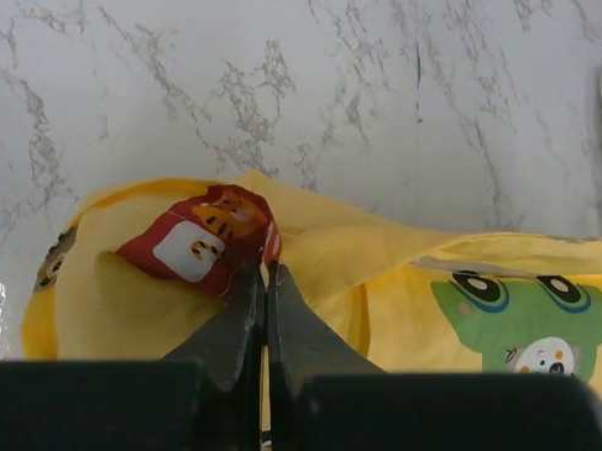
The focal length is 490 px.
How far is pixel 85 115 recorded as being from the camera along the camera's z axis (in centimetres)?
34.3

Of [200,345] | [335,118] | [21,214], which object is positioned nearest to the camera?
[200,345]

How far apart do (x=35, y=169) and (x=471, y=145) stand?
15.76 inches

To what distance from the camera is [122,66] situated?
357mm

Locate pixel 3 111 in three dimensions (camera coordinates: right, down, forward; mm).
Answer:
(-206, -79, 319)

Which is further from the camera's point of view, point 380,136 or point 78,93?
point 380,136

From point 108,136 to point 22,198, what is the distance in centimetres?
7.3

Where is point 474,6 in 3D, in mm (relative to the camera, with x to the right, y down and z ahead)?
(184, -234, 521)

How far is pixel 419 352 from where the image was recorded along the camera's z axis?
16.6 centimetres

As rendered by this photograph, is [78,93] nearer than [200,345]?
No

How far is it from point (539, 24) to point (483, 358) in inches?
20.48

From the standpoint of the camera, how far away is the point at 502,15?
1.766ft

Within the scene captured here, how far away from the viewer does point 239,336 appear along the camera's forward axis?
0.300 ft

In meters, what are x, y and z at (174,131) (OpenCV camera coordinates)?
(-0.098, -0.073, 0.370)

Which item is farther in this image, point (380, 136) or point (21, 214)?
point (380, 136)

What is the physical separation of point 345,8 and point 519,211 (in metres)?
0.28

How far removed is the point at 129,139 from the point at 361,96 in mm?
213

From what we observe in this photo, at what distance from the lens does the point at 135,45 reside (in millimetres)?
363

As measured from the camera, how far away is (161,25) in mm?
373

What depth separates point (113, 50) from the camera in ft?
1.17

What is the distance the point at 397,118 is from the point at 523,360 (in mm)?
318

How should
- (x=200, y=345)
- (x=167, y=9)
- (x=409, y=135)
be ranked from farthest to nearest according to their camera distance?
(x=409, y=135) → (x=167, y=9) → (x=200, y=345)

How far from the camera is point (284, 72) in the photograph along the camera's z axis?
0.42 m
